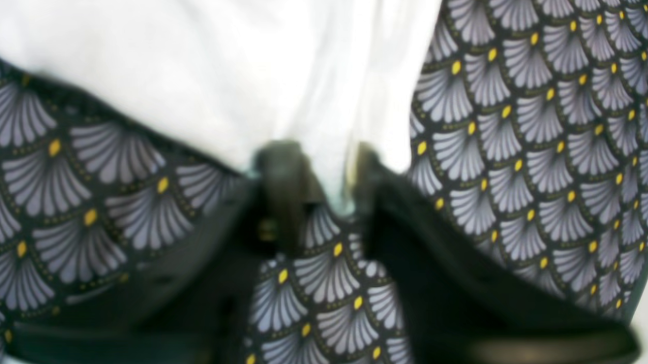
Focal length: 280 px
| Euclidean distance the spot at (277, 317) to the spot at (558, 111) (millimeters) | 179 |
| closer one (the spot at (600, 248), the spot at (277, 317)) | spot at (277, 317) |
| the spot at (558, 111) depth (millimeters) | 150 |
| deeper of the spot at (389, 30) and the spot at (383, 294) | spot at (383, 294) |
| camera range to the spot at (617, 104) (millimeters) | 159 |
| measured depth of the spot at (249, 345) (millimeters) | 126 |
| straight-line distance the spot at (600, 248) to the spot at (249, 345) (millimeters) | 207 |
